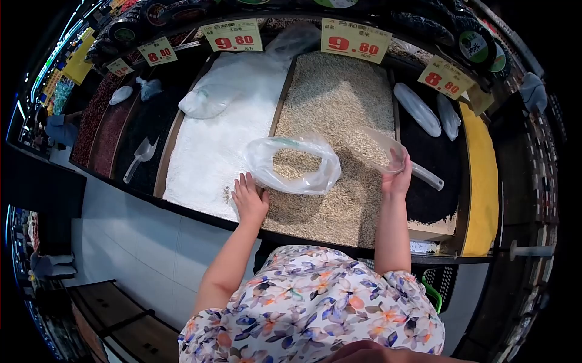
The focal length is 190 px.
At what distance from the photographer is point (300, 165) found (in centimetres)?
50.0

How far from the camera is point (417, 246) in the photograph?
2.000ft

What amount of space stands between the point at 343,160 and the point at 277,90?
1.092 ft

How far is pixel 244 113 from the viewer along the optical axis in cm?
61.1

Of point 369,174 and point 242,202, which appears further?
point 369,174

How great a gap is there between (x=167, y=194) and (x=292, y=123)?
52.8 centimetres

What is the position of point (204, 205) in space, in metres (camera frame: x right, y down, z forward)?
(-0.283, 0.057, 0.585)

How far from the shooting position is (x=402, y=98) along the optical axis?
1.697 feet

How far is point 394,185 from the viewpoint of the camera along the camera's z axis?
39.3 centimetres

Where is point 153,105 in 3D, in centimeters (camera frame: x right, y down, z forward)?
(-63.5, -39.4, 64.1)

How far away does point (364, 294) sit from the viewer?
9.00 inches

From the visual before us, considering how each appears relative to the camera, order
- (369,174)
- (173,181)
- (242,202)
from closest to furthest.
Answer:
(242,202), (369,174), (173,181)

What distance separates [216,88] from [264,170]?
431mm

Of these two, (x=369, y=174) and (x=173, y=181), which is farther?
(x=173, y=181)

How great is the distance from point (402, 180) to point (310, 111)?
13.15 inches

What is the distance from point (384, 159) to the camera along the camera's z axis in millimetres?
454

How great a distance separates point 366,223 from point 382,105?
0.426m

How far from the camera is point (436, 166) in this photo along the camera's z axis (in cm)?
52.2

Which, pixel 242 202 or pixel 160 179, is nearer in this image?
pixel 242 202

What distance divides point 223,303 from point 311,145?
0.386 m

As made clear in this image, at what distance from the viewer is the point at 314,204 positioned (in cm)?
55.0

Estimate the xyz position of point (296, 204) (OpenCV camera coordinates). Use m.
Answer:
(0.025, 0.047, 0.567)

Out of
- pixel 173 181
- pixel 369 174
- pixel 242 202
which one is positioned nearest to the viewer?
pixel 242 202
